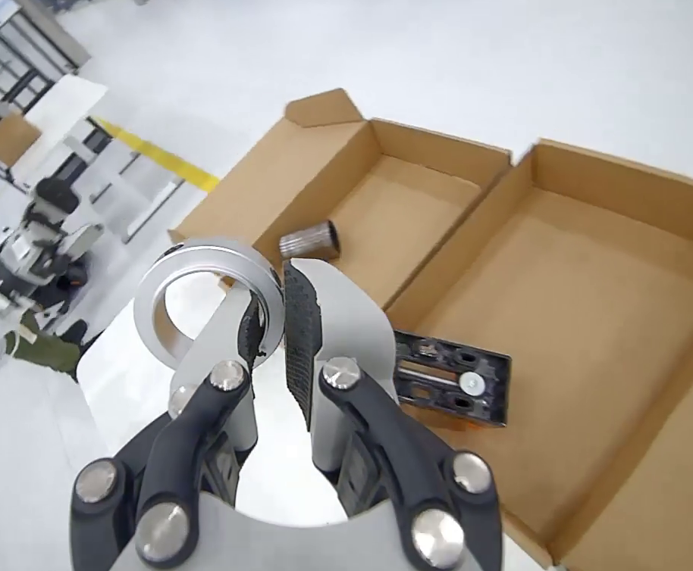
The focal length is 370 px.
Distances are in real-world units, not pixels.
The distance separating pixel <274, 176> and pixel <169, 137> is roughly 208.9 cm.
Between pixel <286, 417> and pixel <246, 344>, the nearer to the camera turns out to be pixel <246, 344>.
Pixel <164, 462> and pixel <484, 421> sit about 29.0 cm from each other.
Measured from the camera, pixel <609, 297> is 35.0 cm away.
Given pixel <274, 176> and pixel <484, 421>, the farther one from the lens is pixel <274, 176>.
Between pixel <164, 462> and pixel <169, 137>, the lens is nearest to pixel <164, 462>.
Measured point to point, pixel <246, 344> and pixel <286, 417> are 34.6 cm apart.
